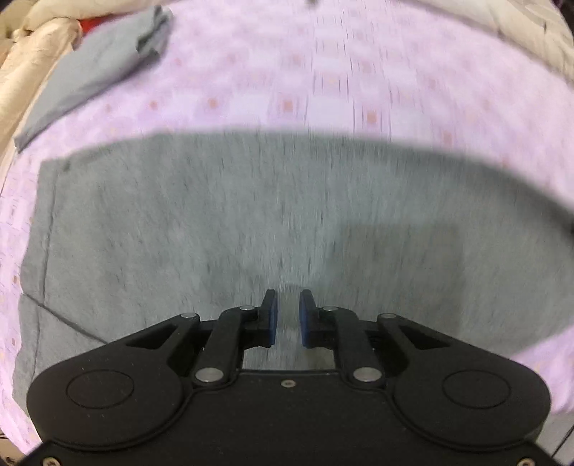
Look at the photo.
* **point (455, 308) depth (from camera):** 6.6 inches
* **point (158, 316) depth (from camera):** 6.5 inches
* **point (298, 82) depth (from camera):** 9.8 inches
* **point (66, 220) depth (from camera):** 7.4 inches
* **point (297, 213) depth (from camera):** 7.5 inches
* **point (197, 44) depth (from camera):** 11.3 inches
